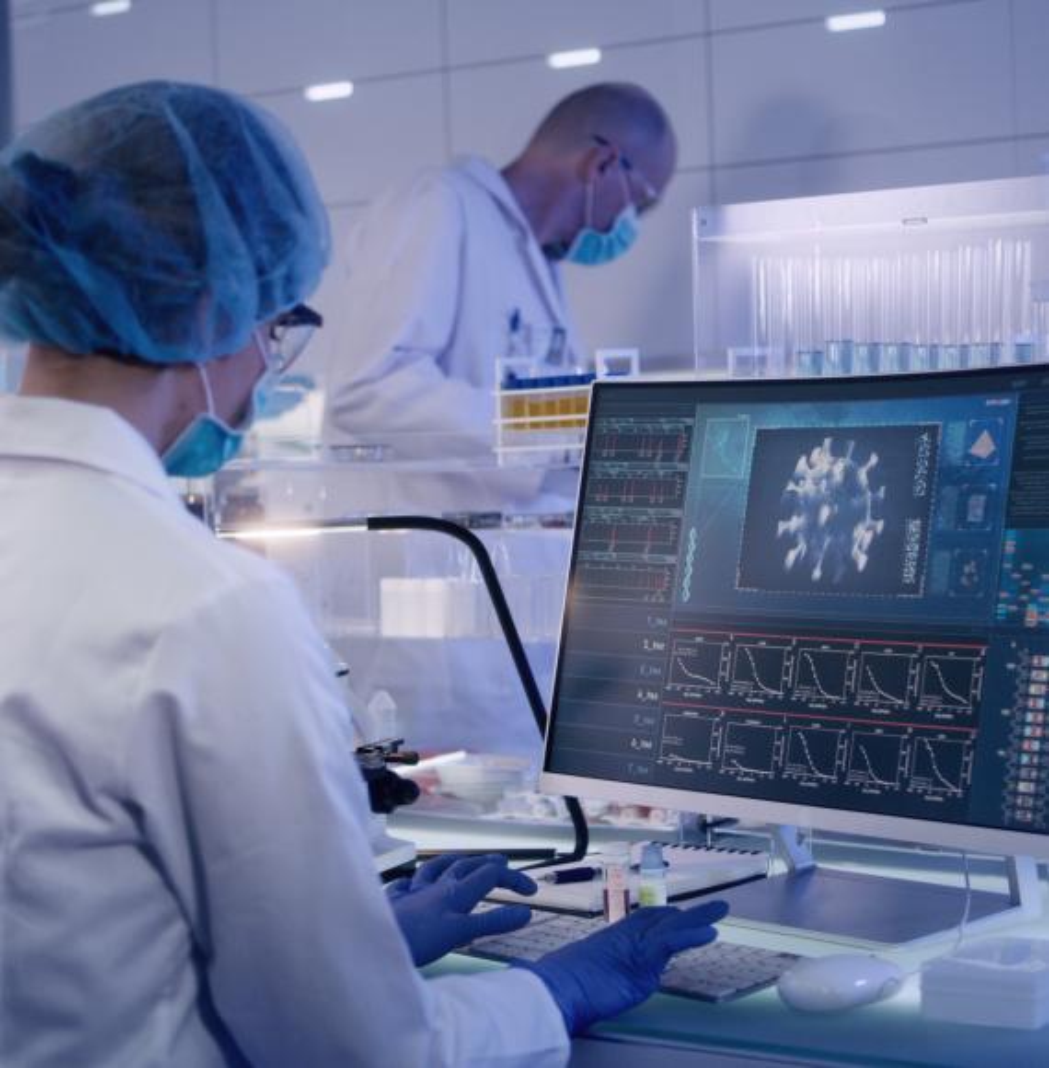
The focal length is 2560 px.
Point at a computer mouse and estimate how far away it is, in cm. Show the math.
Position in the image: (838, 982)
Edge pixels: (777, 987), (902, 975)
Span in pixels = √((902 − 777)² + (987 − 975)²) = 126 px
Physical span ≈ 10.4 cm
Distance from the camera = focal length × physical span / span in pixels = 2560 × 10.4 / 126 = 211.3 cm
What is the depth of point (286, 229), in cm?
214.5
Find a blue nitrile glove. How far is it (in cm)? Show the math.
Position in the image: (622, 962)
Edge pixels: (554, 998), (726, 905)
Span in pixels = √((726 − 554)² + (998 − 905)²) = 196 px
Physical span ≈ 16.3 cm
Distance from the camera = focal length × physical span / span in pixels = 2560 × 16.3 / 196 = 212.9 cm
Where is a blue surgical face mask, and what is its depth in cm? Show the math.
Position in the image: (216, 431)
Edge pixels: (177, 474), (269, 369)
Span in pixels = √((269 − 177)² + (474 − 369)²) = 140 px
Physical span ≈ 11.9 cm
Distance from the camera = focal length × physical span / span in pixels = 2560 × 11.9 / 140 = 217.6 cm
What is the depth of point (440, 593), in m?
3.424
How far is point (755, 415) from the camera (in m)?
2.477
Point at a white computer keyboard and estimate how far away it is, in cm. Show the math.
Position in the image: (678, 976)
Edge pixels: (461, 951), (777, 976)
Span in pixels = √((777 − 461)² + (976 − 951)²) = 317 px
Physical span ≈ 27.6 cm
Distance from the camera = focal length × physical span / span in pixels = 2560 × 27.6 / 317 = 222.9 cm
